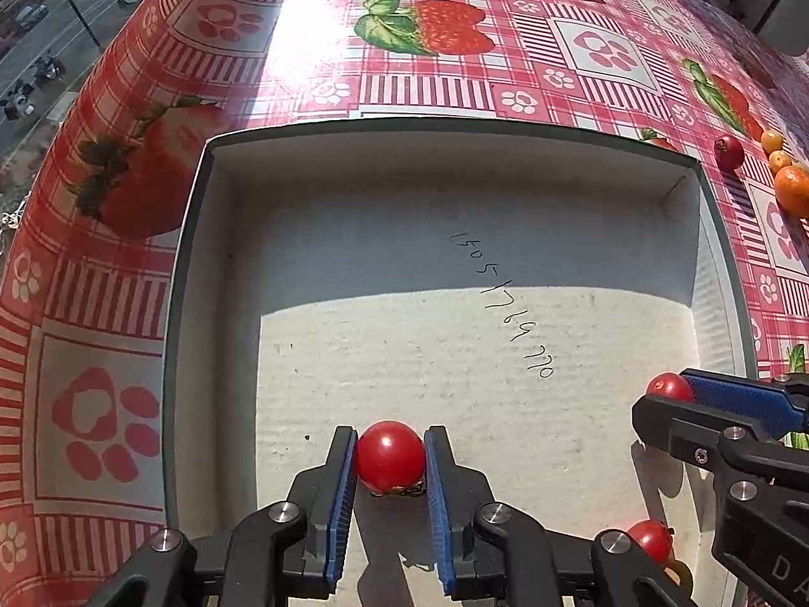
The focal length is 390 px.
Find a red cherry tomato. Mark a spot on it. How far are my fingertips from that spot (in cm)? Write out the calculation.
Where the fingertips would meet: pixel (390, 439), depth ≈ 13.1 cm
Red cherry tomato: pixel (388, 452), depth ≈ 11.1 cm
Ahead = object depth - fingertip depth = 11.1 - 13.1 = -2.0 cm
Right of the fingertips ≈ -0.1 cm
Down from the fingertips ≈ -0.1 cm
Total distance = sqrt(ahead^2 + right^2 + down^2) = sqrt((-2.0)^2 + (-0.1)^2 + (-0.1)^2) = 2.0 cm
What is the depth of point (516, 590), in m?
0.057
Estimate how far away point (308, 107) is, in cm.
17.1
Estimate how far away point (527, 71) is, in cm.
17.8
